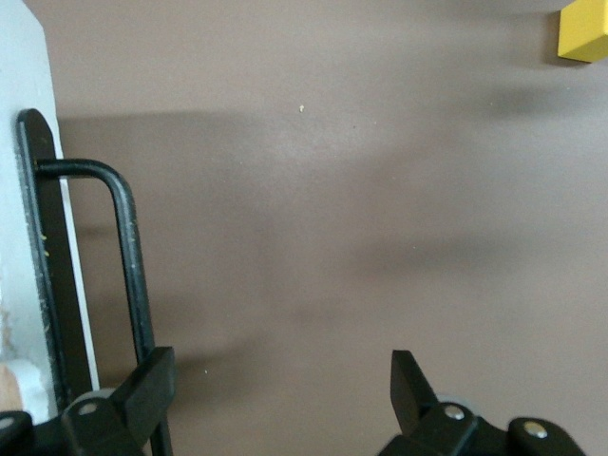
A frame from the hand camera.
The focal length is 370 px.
Input: Locate the thin black handle and estimate the distance from the camera (cm). It may not be in the frame, in which case answer 'N/A'.
Output: (128, 256), 14.1 cm
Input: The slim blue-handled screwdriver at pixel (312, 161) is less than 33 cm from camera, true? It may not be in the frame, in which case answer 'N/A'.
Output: N/A
Input: How far does the camera sit from point (346, 20), in cm? Number only.
Output: 32.6
Input: Compute the depth of point (113, 427) in camera coordinates. In cm, please. Number only.
Output: 9.7
